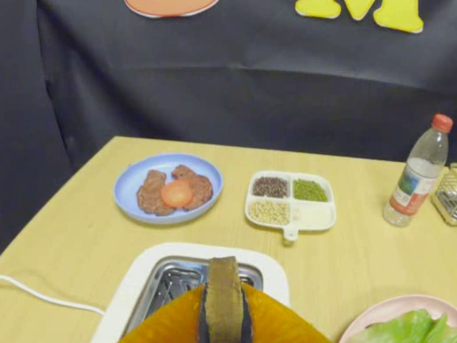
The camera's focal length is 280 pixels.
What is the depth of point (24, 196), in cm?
59.5
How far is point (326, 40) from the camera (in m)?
0.619
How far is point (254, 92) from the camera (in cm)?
69.8
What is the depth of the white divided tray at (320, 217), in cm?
49.8
